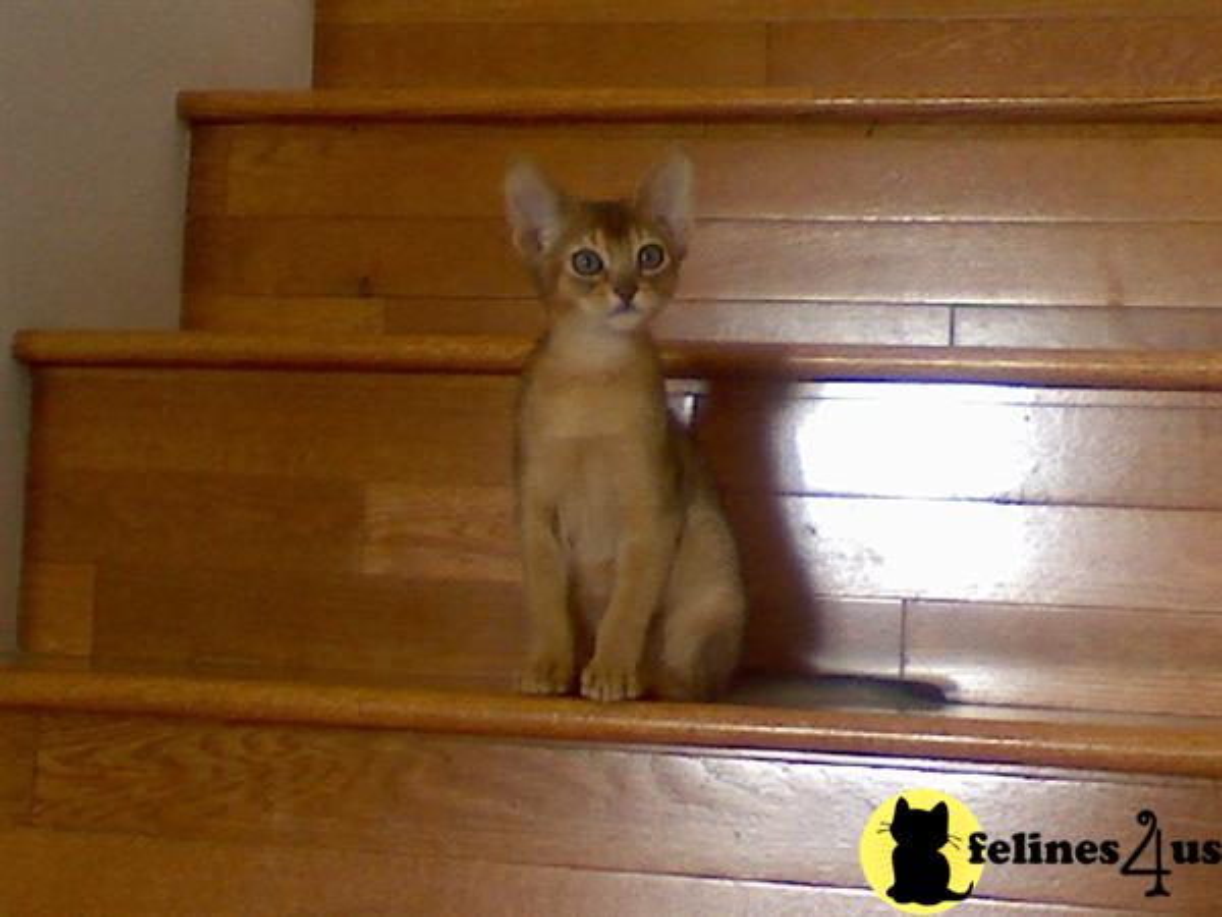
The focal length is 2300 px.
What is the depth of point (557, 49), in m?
1.579
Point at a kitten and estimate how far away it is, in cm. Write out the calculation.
Location: (616, 459)
Edges: (587, 202), (640, 695)
Span in the image = sqrt((640 - 587)**2 + (695 - 202)**2) = 496 px
Real span ~ 26.0 cm
Distance = focal length * real span / span in the image = 2300 * 26.0 / 496 = 120.6 cm
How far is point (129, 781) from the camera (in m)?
1.133
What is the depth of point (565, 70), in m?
1.576
